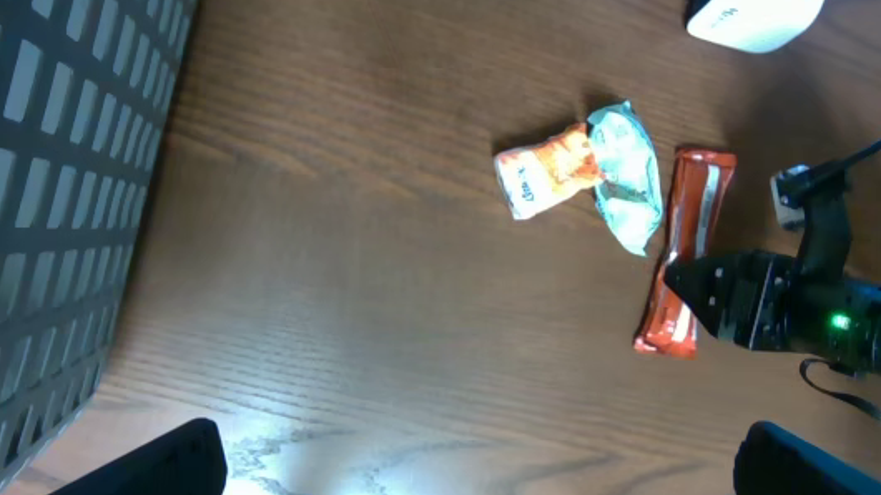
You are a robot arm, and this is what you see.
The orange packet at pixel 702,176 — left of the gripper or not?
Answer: No.
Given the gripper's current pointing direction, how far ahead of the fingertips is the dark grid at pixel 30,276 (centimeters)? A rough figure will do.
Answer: 11 cm.
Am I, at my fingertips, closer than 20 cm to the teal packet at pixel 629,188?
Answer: No.
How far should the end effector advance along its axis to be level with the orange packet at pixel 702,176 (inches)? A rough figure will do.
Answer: 14 in.
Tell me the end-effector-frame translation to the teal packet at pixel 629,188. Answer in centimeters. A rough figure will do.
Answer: 12 cm right, 6 cm down, 32 cm forward.
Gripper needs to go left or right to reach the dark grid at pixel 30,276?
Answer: Left.
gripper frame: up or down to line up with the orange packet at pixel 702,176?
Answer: Down.
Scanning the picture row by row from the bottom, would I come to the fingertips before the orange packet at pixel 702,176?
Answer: Yes.
